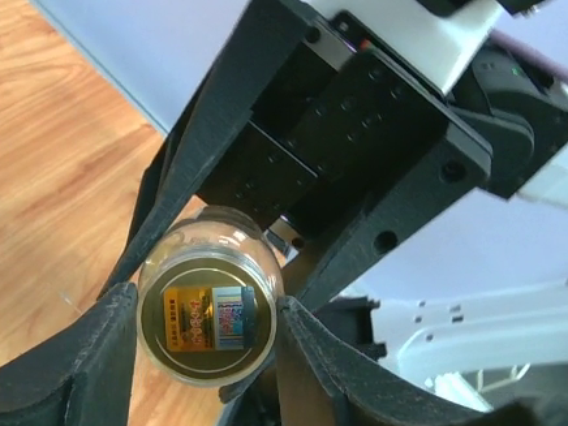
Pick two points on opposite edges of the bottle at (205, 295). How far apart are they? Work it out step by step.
Physical span ~ 3.8 cm
Endpoints: (139, 293), (274, 298)
Span in pixels = sqrt((274 - 139)**2 + (298 - 293)**2) = 135 px
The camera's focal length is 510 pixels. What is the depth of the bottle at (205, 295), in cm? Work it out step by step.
Depth = focal length * physical span / span in pixels = 510 * 3.8 / 135 = 14.4 cm
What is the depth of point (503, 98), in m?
0.241
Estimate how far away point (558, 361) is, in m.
0.373
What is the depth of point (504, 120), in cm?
24.1
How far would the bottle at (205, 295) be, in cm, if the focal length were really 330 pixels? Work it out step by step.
Depth = focal length * physical span / span in pixels = 330 * 3.8 / 135 = 9.3 cm
